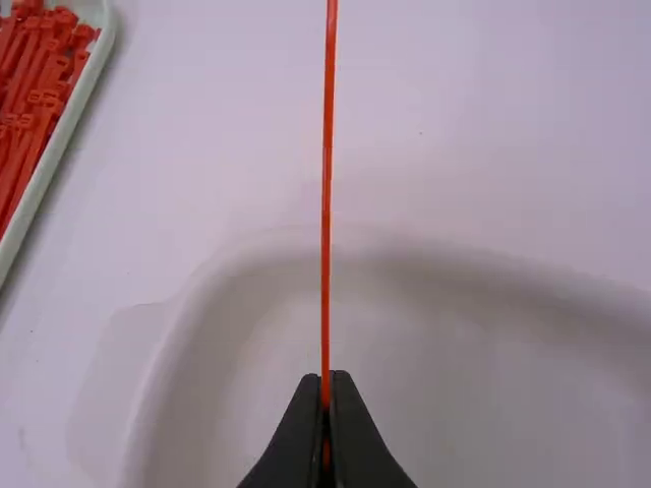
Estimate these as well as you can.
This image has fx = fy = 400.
Query: distance the surface at 187,222 and the surface at 129,249
Result: distance from the surface at 187,222 to the surface at 129,249 is roughly 1.3 in
Query: In this picture, how far from the camera is the surface at 187,222?
Result: The surface at 187,222 sits 7.8 in from the camera.
Query: How far does the camera sit from the surface at 152,20?
Result: Along the camera's viewing axis, the surface at 152,20 is 9.6 in out.
